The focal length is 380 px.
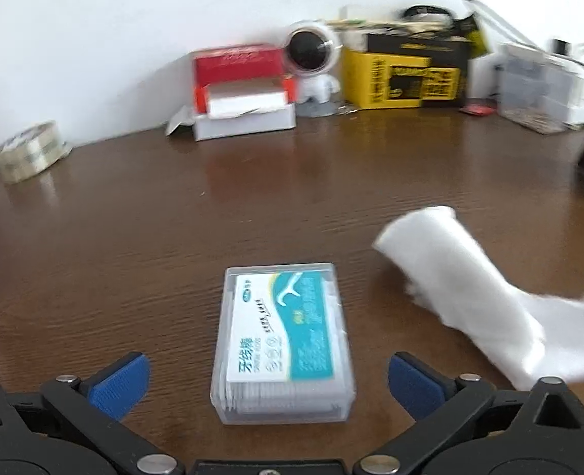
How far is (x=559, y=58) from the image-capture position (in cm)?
45.8

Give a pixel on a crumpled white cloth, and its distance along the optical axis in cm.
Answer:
(494, 297), 17.9 cm

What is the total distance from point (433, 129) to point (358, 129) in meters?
0.107

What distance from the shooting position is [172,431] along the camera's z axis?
156 mm

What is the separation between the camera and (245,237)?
11.15 inches

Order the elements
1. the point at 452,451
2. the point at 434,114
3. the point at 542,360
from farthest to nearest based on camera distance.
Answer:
the point at 434,114
the point at 542,360
the point at 452,451

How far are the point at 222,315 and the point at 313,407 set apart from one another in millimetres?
61

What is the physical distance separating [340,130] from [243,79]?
135 mm

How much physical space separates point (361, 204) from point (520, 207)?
0.157 metres

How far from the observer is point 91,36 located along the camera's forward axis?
0.443 metres

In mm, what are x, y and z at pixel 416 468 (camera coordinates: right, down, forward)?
(23, 40, 58)

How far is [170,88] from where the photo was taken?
0.522 metres

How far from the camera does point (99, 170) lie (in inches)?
16.19

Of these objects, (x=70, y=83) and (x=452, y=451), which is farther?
(x=70, y=83)

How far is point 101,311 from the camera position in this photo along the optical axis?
0.222 metres

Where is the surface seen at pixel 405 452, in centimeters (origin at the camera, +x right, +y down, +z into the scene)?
(2.2, 3.9, 6.2)

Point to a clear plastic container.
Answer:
(283,343)

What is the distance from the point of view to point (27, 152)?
41.1cm

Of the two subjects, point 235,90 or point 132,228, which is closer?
point 132,228

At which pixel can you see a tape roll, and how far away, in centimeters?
(30,155), 41.5 centimeters
